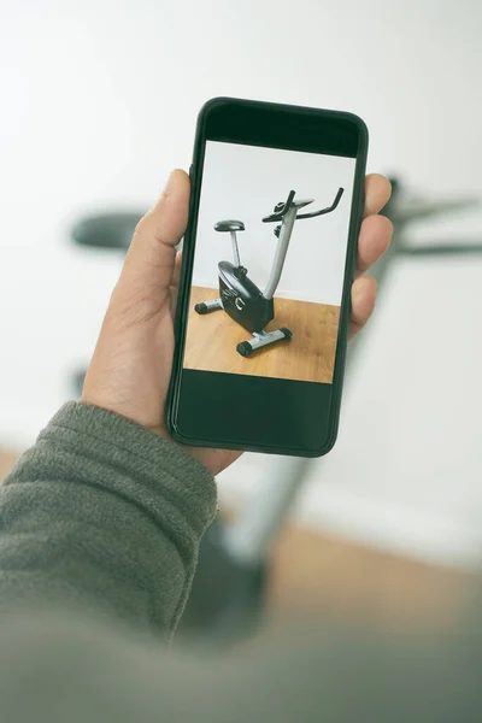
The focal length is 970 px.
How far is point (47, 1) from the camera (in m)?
0.529
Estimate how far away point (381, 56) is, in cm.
51.8
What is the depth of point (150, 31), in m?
0.525
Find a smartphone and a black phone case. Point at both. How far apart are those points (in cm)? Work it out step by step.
Smartphone: pixel (268, 276), depth: about 41.2 cm
Black phone case: pixel (344, 303), depth: about 40.5 cm
Gap across the image: about 3.3 cm
Depth gap = 41.2 - 40.5 = 0.7 cm
Straight-line distance = sqrt(gap across the image^2 + depth gap^2) = sqrt(3.3^2 + 0.7^2) = 3.4 cm
